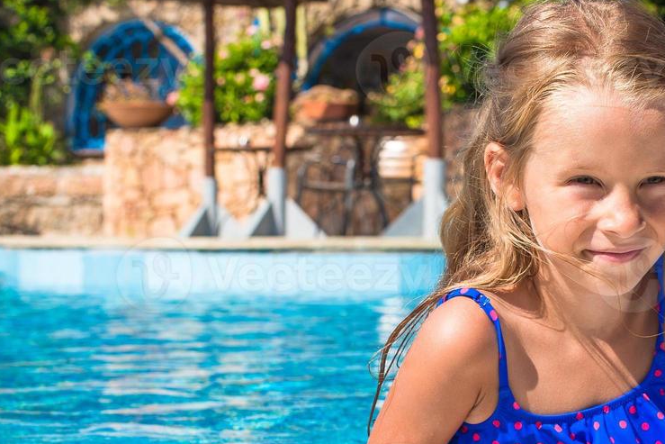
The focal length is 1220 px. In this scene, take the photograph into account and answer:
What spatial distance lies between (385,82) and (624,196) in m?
16.4

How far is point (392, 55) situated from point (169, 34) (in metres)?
3.21

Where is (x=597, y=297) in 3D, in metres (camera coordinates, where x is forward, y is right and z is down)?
(1.70, 0.37, 0.11)

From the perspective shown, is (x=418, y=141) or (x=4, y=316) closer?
(x=4, y=316)

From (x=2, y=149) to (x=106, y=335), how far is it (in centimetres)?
1022

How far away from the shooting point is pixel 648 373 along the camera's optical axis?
1728 mm

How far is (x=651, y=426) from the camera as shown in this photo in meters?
1.68

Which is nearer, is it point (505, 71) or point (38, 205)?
point (505, 71)

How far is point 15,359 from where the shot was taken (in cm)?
507

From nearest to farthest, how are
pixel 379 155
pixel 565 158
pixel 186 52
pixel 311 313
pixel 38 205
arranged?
pixel 565 158
pixel 311 313
pixel 379 155
pixel 38 205
pixel 186 52

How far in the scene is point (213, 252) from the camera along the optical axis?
331 inches

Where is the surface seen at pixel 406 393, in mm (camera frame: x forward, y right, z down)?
(1576, 95, 221)

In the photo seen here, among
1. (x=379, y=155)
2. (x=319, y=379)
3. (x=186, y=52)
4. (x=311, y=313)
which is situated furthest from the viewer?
(x=186, y=52)

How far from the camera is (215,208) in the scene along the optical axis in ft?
36.9

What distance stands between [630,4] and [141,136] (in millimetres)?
12013

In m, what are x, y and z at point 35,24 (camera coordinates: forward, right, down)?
(17.60, -4.06, -2.70)

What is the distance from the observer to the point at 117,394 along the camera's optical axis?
4129 mm

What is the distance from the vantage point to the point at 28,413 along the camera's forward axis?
3.79m

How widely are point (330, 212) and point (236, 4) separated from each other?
222 cm

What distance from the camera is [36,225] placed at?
14.4m

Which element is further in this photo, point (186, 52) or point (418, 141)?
point (186, 52)

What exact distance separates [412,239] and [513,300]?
732 cm

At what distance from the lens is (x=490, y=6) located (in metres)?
14.9
